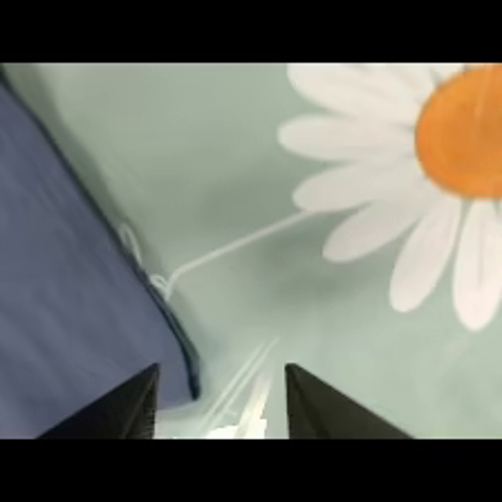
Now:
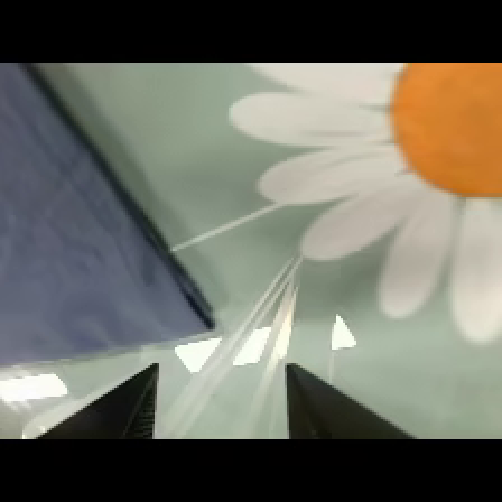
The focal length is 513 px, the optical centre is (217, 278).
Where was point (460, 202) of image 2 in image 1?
[466, 205]
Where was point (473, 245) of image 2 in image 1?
[473, 242]
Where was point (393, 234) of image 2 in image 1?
[405, 235]
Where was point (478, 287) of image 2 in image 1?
[476, 281]
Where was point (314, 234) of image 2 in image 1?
[340, 237]
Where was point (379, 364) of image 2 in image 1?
[387, 362]
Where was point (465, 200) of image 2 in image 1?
[470, 203]
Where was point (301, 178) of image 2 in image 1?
[333, 187]
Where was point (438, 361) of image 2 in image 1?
[440, 355]
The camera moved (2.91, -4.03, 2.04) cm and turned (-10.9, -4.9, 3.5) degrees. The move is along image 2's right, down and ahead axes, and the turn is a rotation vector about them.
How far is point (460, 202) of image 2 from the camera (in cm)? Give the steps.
In image 1: (466, 205)
Lens distortion: small
With the camera's turn undone = (466, 205) rotated by (10.9, 4.9, -3.5) degrees = (529, 77)
Disparity in y = 77 - 202 = -125 px
Pixels from centre = 77 - 278 = -201 px
Depth = (focal length * move down - pixels from centre * move ahead) / disparity = (513 * (-4.03) - (-201) * 2.04) / (-125) = (-2067.39 - (-410.04)) / (-125) = -1657.35 / (-125) = 13.3 cm
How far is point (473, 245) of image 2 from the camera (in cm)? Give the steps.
In image 1: (473, 242)
Lens distortion: small
With the camera's turn undone = (473, 242) rotated by (10.9, 4.9, -3.5) degrees = (535, 118)
Disparity in y = 118 - 245 = -127 px
Pixels from centre = 118 - 278 = -160 px
Depth = (focal length * move down - pixels from centre * move ahead) / disparity = (513 * (-4.03) - (-160) * 2.04) / (-127) = (-2067.39 - (-326.4)) / (-127) = -1740.99 / (-127) = 13.7 cm
